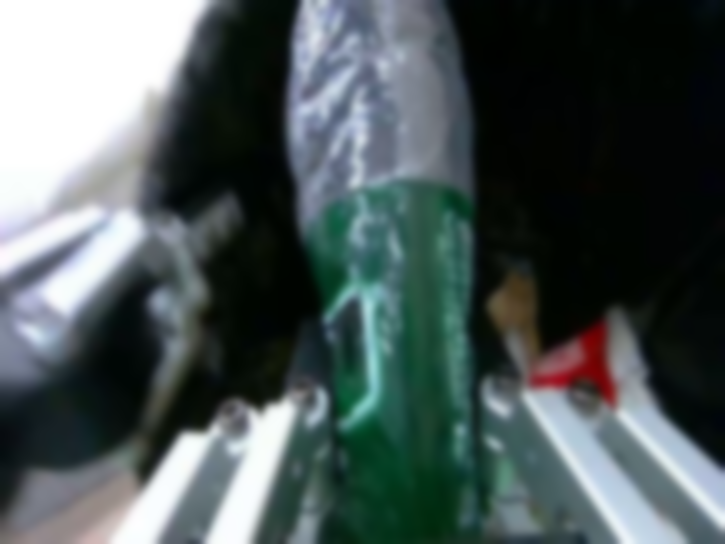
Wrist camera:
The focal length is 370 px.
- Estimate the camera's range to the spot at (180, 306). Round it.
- About 16 centimeters.
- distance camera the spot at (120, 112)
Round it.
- About 38 centimeters.
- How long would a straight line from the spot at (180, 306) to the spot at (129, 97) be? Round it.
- About 31 centimeters.
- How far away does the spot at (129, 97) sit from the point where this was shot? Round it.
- About 38 centimeters.
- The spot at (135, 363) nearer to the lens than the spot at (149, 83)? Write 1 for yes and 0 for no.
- 1
